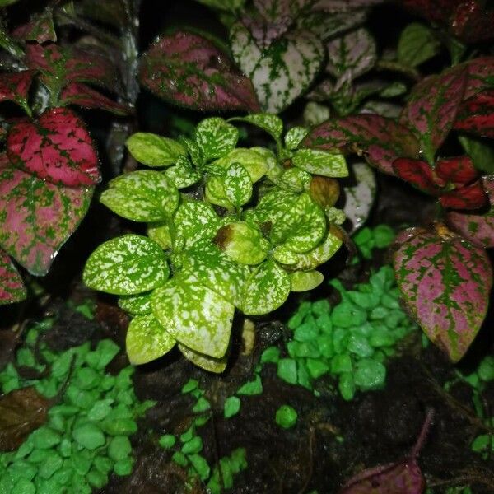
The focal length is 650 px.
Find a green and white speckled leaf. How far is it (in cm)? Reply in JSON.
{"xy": [277, 65], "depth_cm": 31.9}
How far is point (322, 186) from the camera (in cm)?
28.1
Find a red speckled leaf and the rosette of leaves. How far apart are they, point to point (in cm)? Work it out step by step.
Red speckled leaf: at (445, 286), depth: about 25.6 cm
Rosette of leaves: at (215, 235), depth: about 26.8 cm
Offset in the image plane: about 9.4 cm
Depth offset = 26.8 - 25.6 = 1.2 cm
Straight-line distance = sqrt(offset in the image plane^2 + depth offset^2) = sqrt(9.4^2 + 1.2^2) = 9.5 cm
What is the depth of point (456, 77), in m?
0.292
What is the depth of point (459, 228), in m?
0.281
